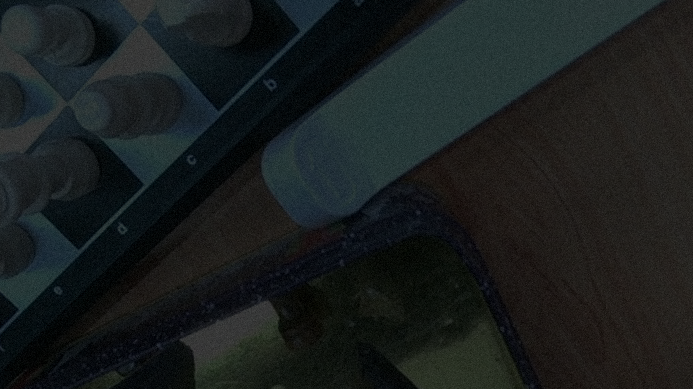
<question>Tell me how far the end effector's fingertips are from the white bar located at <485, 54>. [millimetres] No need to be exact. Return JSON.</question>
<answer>{"estimate_mm": 96}</answer>
